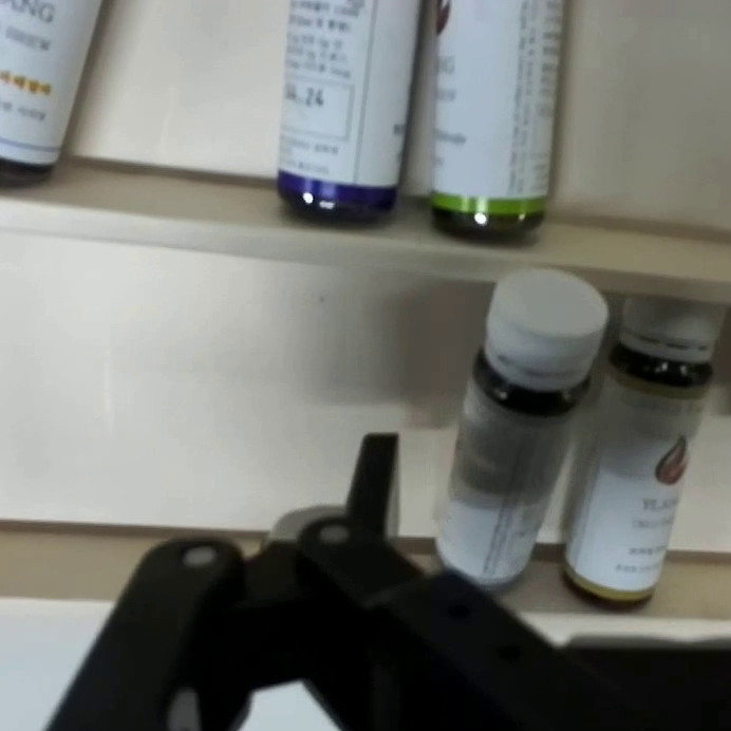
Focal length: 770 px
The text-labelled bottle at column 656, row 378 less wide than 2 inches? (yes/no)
yes
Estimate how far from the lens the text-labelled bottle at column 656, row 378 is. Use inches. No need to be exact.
7 inches
